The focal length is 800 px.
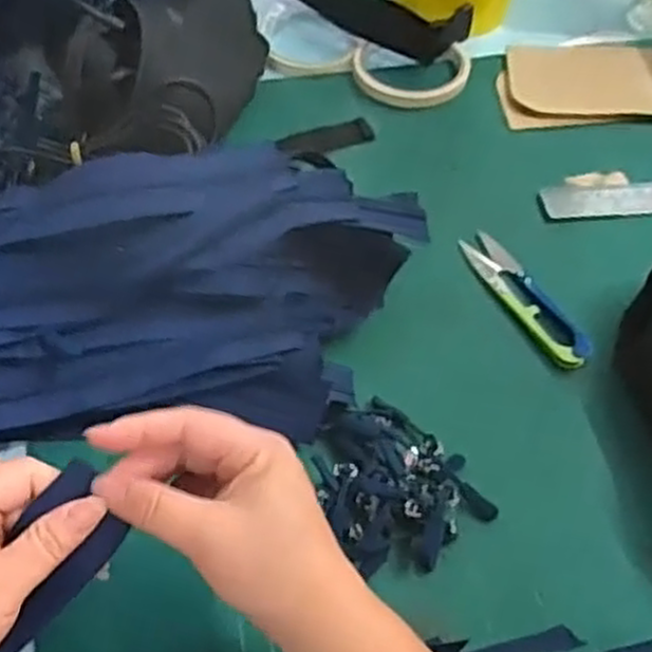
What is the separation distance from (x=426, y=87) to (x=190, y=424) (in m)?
0.436

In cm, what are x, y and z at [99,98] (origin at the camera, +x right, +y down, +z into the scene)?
(-15.5, -14.8, 55.6)

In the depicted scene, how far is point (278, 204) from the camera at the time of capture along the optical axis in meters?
0.505

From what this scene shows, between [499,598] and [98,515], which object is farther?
[499,598]

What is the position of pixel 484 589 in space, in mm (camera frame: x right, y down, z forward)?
(84, 144, 433)

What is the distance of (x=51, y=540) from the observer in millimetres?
324

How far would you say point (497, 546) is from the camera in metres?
0.452

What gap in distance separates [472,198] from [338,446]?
230 mm

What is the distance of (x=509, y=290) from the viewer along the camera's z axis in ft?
1.847

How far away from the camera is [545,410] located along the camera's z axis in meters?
0.516

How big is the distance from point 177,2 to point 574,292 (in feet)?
1.090

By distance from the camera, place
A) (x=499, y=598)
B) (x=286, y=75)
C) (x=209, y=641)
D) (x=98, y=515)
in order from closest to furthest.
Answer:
(x=98, y=515), (x=209, y=641), (x=499, y=598), (x=286, y=75)

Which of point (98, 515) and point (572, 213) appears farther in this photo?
point (572, 213)

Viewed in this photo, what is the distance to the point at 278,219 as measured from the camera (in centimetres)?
50.5

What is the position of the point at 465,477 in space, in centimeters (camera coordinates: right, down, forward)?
(7.9, 9.1, 48.0)

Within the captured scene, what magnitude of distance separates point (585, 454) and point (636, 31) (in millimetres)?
417

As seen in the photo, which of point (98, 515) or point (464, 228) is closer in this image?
point (98, 515)

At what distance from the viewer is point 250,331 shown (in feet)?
1.616

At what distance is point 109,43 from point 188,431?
0.340 metres

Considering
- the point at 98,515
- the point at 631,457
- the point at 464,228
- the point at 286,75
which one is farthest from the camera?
the point at 286,75

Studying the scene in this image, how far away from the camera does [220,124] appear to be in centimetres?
59.0

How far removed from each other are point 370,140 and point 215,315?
222mm

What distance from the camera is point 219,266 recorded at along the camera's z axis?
0.494 metres
